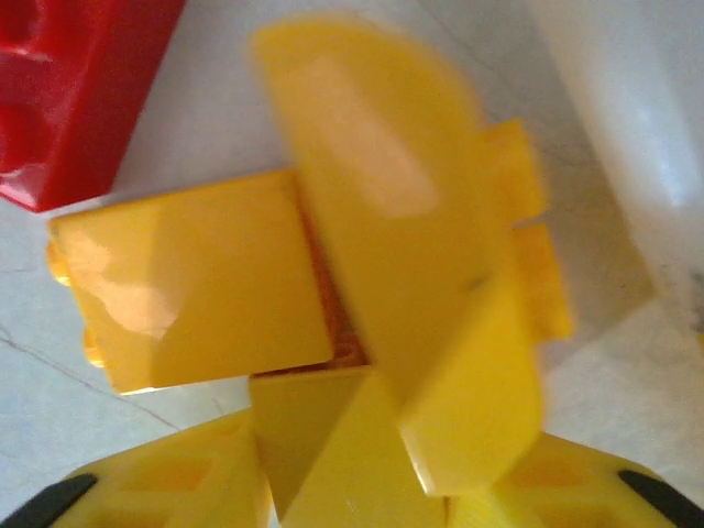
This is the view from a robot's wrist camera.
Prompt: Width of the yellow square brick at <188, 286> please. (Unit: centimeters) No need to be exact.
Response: 4cm

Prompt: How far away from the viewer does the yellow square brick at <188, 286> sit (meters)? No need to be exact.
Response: 0.07m

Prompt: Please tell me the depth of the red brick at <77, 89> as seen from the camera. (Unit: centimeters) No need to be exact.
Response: 5cm

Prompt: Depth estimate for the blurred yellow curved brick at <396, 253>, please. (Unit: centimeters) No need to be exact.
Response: 6cm

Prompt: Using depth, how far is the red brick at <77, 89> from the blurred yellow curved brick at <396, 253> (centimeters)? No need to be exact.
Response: 5cm

